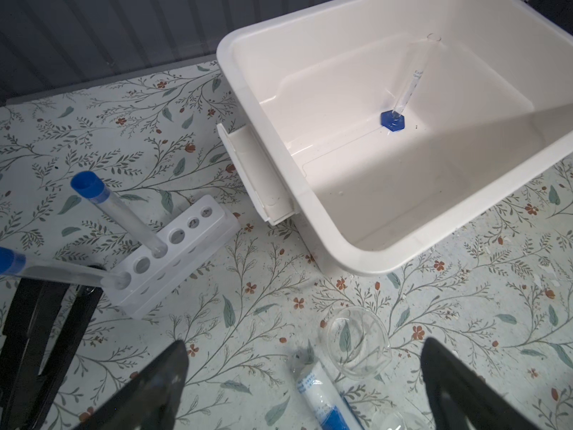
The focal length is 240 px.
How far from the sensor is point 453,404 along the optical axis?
0.239 feet

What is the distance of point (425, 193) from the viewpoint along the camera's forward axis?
0.346 m

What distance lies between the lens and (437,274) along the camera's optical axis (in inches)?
11.95

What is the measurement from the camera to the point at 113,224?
13.50 inches

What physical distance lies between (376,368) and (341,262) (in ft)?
0.647

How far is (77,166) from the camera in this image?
14.96 inches

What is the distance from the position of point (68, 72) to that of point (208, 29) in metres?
0.257

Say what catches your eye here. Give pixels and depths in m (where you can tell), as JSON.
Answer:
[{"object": "clear beaker", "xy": [357, 340]}, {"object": "white rack", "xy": [197, 238], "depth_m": 0.281}]

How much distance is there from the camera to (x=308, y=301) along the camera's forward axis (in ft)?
0.973

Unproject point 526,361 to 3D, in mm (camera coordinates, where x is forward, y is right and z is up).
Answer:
(262, 282, -160)

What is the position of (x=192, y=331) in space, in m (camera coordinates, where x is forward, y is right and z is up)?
(0.288, -0.108, -0.127)

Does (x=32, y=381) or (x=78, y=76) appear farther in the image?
(x=78, y=76)

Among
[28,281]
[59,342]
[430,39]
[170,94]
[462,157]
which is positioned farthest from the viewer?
[170,94]

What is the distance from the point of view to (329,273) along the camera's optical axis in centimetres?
30.8

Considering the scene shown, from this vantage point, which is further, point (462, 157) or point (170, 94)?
point (170, 94)

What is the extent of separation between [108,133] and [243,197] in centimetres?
24.5

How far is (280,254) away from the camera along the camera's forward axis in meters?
0.320

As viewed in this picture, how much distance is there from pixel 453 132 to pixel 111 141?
1.742 feet
